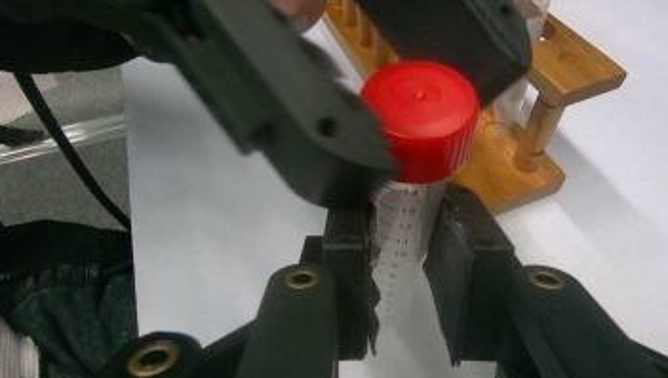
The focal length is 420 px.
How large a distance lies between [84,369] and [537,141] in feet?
0.975

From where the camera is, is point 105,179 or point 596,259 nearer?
point 596,259

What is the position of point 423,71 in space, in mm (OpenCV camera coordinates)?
(15, -20, 70)

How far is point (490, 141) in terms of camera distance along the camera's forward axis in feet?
0.809

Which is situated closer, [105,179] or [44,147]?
[105,179]

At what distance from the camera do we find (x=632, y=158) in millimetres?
251

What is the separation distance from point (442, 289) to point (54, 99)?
1576mm

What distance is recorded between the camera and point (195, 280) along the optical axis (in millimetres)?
220

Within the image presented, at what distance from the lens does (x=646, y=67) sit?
0.996 ft

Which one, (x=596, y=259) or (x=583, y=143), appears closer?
(x=596, y=259)

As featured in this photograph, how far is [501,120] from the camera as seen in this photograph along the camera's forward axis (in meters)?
0.240

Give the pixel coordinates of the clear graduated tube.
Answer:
(400, 242)

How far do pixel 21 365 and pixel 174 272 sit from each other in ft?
0.390

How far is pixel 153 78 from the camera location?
33.0 centimetres

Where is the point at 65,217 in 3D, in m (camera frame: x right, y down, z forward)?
(-0.668, 0.072, 1.069)

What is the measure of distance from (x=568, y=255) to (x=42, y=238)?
34.9cm

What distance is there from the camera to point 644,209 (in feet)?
0.746

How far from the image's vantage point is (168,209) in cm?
25.0
